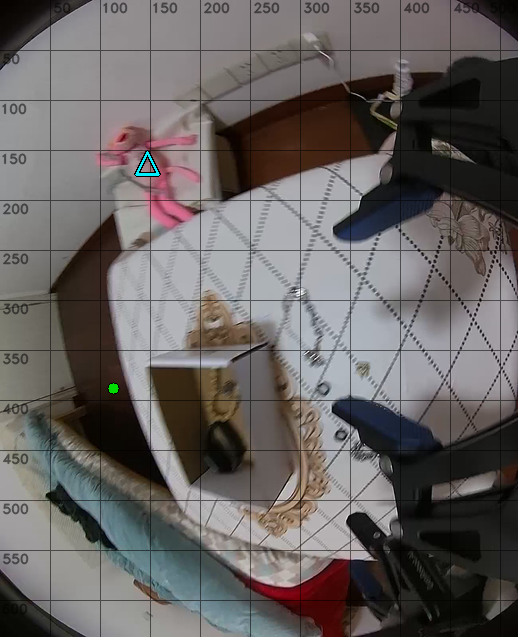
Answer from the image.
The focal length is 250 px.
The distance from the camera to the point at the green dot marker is 1.258m.
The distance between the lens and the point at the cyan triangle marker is 0.542m.
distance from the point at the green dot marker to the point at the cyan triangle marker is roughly 1.292m
